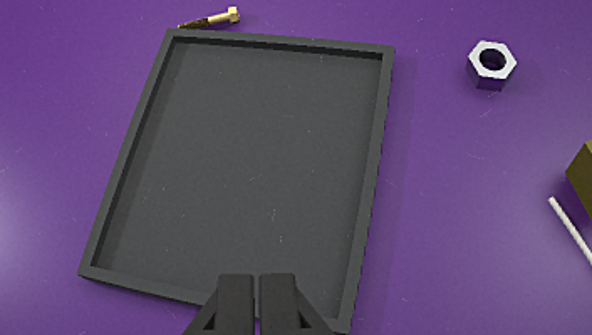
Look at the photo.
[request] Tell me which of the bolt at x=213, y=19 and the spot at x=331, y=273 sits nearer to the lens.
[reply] spot at x=331, y=273
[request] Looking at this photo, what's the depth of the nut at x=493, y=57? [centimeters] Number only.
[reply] 39.8
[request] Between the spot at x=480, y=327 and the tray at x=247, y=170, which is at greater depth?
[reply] tray at x=247, y=170
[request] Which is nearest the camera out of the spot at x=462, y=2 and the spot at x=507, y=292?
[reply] spot at x=507, y=292
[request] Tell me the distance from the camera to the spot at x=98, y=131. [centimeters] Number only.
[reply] 41.7
